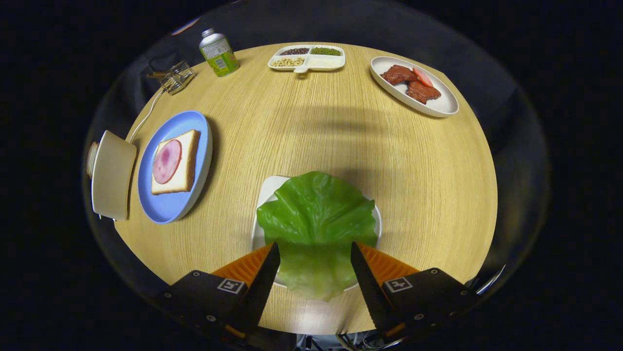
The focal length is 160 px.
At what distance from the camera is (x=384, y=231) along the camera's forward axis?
168mm

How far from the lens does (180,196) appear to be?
0.18m

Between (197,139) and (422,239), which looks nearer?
(422,239)

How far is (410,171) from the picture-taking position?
7.27 inches

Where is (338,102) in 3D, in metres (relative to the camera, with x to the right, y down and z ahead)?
(0.034, -0.138, 0.213)

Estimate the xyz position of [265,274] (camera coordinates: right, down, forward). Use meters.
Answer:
(-0.037, 0.078, 0.094)

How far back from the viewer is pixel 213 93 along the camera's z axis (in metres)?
0.24

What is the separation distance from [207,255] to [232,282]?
0.530 ft

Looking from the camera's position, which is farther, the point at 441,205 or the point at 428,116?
the point at 428,116

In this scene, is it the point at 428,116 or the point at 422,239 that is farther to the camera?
the point at 428,116

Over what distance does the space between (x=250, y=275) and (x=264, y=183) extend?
0.12m

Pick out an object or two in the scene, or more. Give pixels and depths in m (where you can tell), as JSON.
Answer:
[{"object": "white oval tray", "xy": [445, 105]}, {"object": "cream toaster", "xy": [113, 175]}, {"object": "greens", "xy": [316, 224], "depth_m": 0.154}, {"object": "blue plate", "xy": [170, 204]}, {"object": "bread slice", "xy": [91, 159]}, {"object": "round pink ham slice", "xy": [167, 161]}]

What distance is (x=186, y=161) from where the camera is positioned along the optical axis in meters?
0.17

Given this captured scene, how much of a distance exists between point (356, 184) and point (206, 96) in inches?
14.46

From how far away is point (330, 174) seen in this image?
0.609 feet

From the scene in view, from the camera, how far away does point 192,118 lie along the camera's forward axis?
0.619 feet

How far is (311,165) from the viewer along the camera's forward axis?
0.19 meters

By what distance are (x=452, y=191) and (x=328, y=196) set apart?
19.7 cm
